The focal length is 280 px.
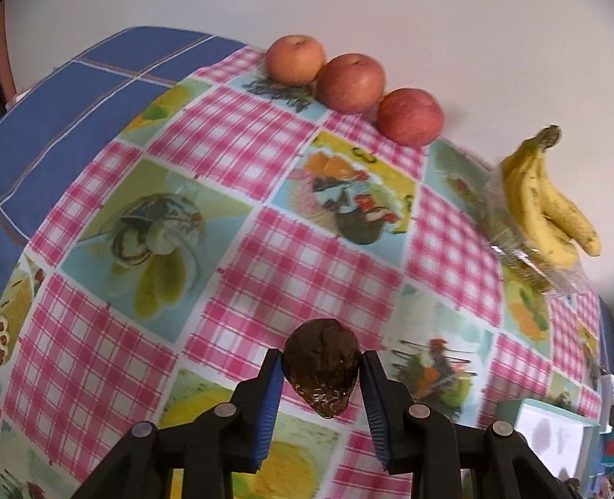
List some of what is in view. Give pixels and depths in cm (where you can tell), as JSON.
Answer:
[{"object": "dark brown avocado", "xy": [322, 366], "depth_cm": 10.3}, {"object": "blue cloth", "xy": [61, 120]}, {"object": "checked tablecloth", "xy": [231, 253], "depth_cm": 19.3}]

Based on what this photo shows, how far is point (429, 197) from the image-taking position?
0.904 feet

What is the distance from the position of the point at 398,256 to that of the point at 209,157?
0.589 feet

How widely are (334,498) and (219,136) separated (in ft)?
0.992

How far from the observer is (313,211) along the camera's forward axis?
0.223 meters

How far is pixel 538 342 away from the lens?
9.16 inches

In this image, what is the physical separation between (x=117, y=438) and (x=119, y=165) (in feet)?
0.695

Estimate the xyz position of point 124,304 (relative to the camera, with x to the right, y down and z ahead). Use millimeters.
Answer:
(-122, 33, 158)

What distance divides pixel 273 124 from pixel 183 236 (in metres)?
0.143

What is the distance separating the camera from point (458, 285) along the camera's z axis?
0.231 m

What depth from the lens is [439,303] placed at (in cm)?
21.8

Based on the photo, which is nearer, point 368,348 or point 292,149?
point 368,348

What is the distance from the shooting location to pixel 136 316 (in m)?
0.157

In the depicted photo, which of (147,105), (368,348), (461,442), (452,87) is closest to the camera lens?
(461,442)

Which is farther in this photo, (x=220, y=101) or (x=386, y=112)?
(x=386, y=112)

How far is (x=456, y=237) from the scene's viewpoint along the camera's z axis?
25.9 cm

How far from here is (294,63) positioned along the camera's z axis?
27.1 centimetres

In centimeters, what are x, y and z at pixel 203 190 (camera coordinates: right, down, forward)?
(-8.1, -4.7, 20.8)
